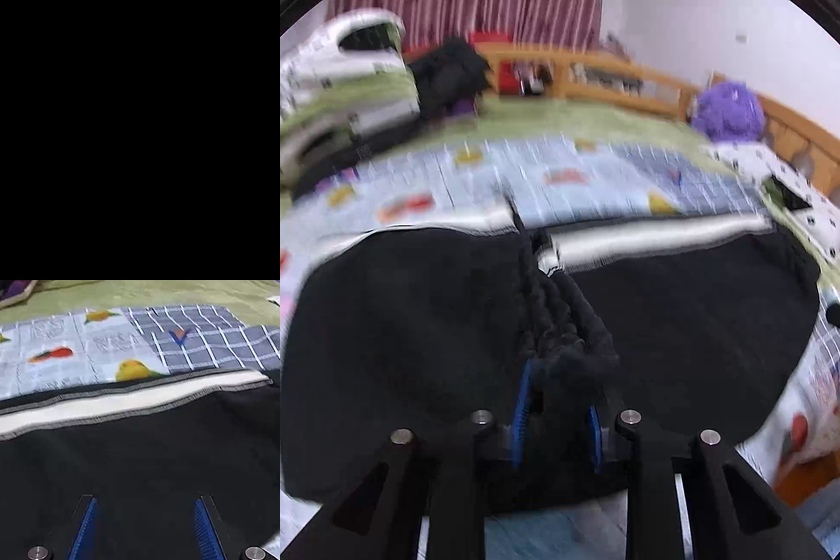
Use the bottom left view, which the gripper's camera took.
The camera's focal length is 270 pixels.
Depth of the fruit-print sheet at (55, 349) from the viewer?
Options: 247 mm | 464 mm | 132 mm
464 mm
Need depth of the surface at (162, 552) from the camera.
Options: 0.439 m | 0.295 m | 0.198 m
0.198 m
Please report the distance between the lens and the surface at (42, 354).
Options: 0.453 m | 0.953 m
0.453 m
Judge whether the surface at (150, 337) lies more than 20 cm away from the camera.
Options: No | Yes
Yes
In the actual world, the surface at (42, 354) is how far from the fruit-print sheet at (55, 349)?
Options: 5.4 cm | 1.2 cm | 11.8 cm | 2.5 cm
2.5 cm
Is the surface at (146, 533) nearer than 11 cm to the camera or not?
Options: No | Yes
No
